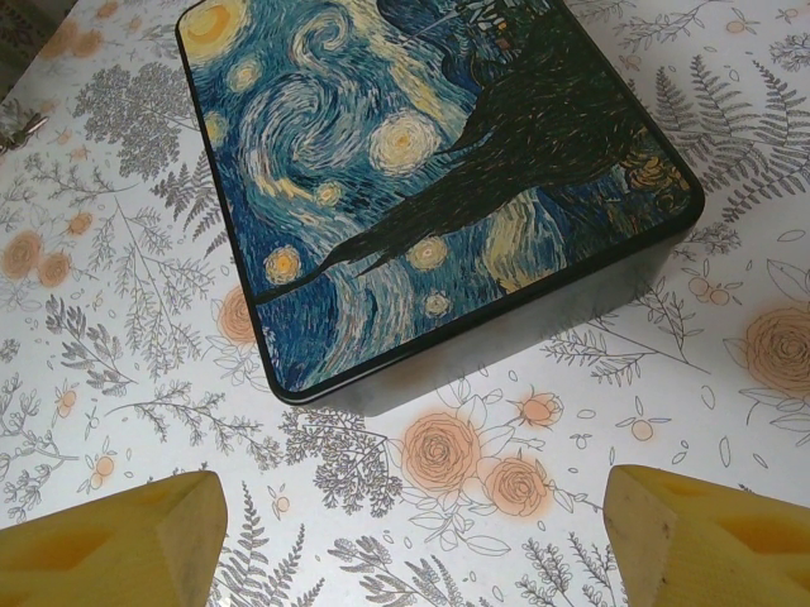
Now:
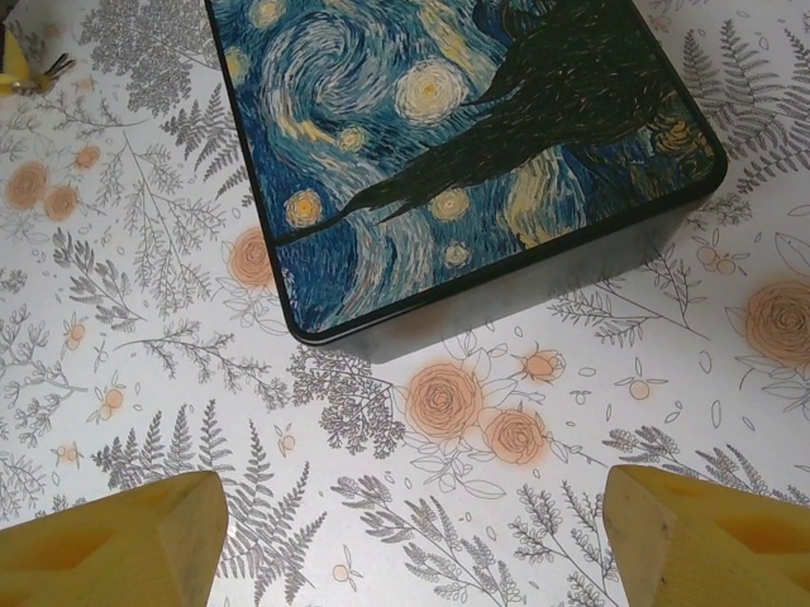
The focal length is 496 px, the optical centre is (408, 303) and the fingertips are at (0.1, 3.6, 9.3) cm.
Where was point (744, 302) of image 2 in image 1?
[742, 333]
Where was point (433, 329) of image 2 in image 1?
[426, 378]
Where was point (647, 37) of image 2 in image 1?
[613, 77]
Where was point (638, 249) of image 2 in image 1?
[628, 284]
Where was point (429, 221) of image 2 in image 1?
[408, 271]
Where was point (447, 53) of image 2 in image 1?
[418, 105]
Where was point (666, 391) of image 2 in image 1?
[670, 430]
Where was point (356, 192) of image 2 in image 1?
[334, 246]
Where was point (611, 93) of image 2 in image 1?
[581, 133]
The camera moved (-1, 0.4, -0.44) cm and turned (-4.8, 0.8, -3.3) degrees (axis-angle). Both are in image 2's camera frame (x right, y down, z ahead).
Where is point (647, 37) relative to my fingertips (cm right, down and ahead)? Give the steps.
In image 1: (613, 77)
Lens distortion: small, but the point shifts too little to triangulate reliably
Estimated depth ≈ 19.3 cm
Right of the camera ≈ 9.4 cm
Down from the camera ≈ -10.5 cm
From the fingertips = (right, down, depth) − fingertips = (9.4, -10.5, 19.3) − (0.1, 3.6, 9.3) = (9.3, -14.1, 10.0) cm
If I closed now, would that point be between the fingertips? no
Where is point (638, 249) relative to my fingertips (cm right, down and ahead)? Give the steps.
In image 1: (628, 284)
Lens distortion: small, but the point shifts too little to triangulate reliably
Estimated depth ≈ 21.8 cm
Right of the camera = (x − centre x) × depth ÷ focal length = (638 − 408) × 21.8 ÷ 496 = 10.1 cm
Down from the camera = (y − centre y) × depth ÷ focal length = (249 − 303) × 21.8 ÷ 496 = -2.4 cm
From the fingertips = (right, down, depth) − fingertips = (10.1, -2.4, 21.8) − (0.1, 3.6, 9.3) = (10.0, -6.0, 12.5) cm
If I closed now, would that point be between the fingertips? no
